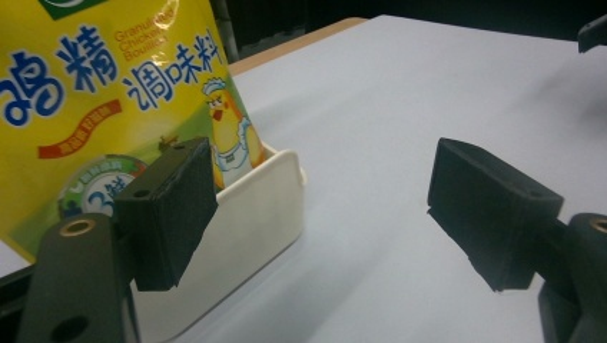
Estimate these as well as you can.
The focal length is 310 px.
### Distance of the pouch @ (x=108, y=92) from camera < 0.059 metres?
no

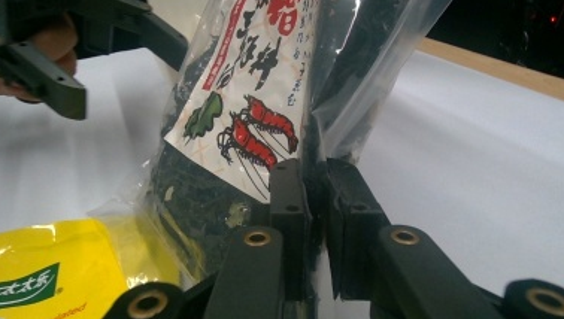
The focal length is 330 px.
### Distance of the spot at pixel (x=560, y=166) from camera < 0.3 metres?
yes

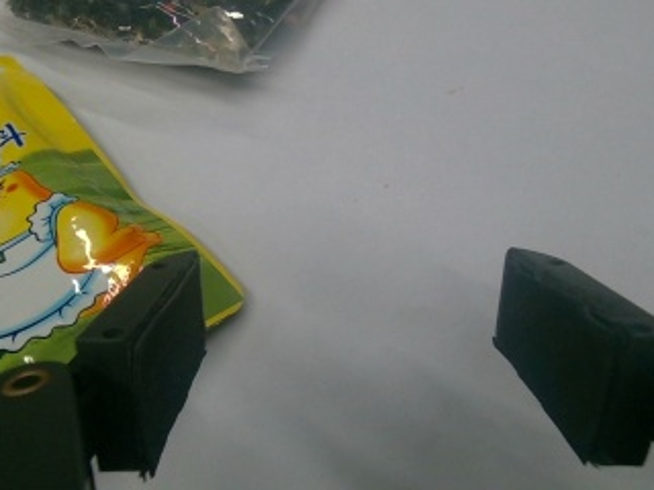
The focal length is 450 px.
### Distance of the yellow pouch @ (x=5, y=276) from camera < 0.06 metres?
no

